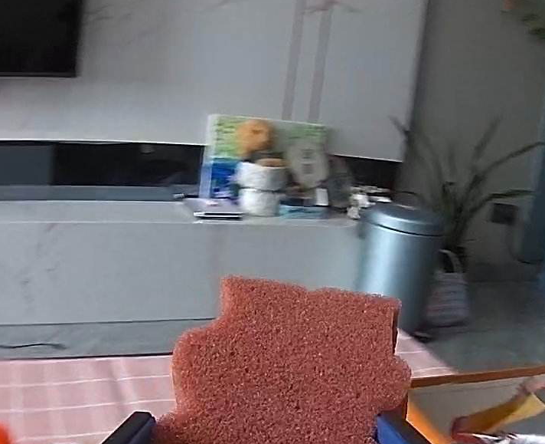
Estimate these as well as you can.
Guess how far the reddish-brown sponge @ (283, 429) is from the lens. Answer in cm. In camera coordinates, the reddish-brown sponge @ (283, 429) has a depth of 12.6 cm.
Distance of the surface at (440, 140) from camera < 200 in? Yes.
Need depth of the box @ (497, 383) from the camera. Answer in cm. In this image, the depth of the box @ (497, 383) is roughly 41.6 cm.
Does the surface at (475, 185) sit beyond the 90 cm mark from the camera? Yes.
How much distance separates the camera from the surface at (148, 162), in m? The surface at (148, 162) sits 1.776 m from the camera.
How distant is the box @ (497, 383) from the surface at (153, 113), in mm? The Euclidean distance from the surface at (153, 113) to the box @ (497, 383) measures 1506 mm.
